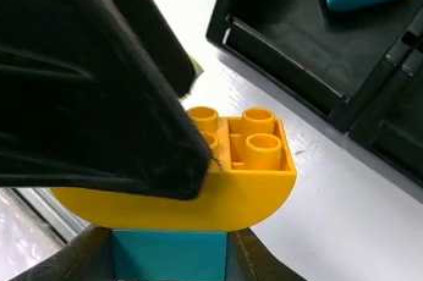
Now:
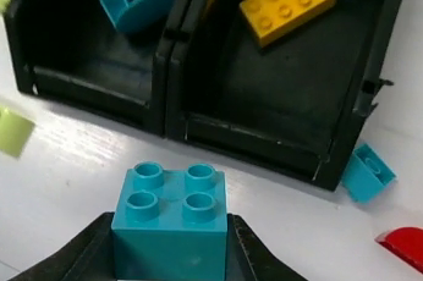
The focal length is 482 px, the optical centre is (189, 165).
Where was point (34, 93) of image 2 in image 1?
[222, 43]
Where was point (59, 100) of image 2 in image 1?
[241, 58]
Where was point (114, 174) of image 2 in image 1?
hidden
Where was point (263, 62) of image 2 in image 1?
out of view
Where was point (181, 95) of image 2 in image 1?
[391, 104]
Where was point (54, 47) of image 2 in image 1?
[255, 1]
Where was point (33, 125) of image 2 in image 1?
[202, 72]
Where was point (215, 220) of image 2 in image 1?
moved
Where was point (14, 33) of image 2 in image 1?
out of view
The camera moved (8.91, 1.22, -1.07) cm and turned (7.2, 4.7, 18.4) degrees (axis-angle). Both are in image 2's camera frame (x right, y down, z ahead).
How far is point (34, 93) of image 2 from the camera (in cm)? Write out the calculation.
Same point in image 1: (222, 43)
Lens distortion: small
Without the rotation = (222, 43) rotated by (-7.2, -4.7, -18.4) degrees = (153, 107)
Disparity in x = 153 - 34 = 119 px
Pixels from centre = 153 - 189 = -36 px
Depth = (focal length × move right - pixels from centre × move ahead) / disparity = (482 × 8.91 - (-36) × (-1.07)) / 119 = (4294.62 - 38.52) / 119 = 4256.1 / 119 = 35.8 cm
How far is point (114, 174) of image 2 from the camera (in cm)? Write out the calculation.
Same point in image 1: hidden, so can't triangulate
Estimated depth ≈ 36.7 cm
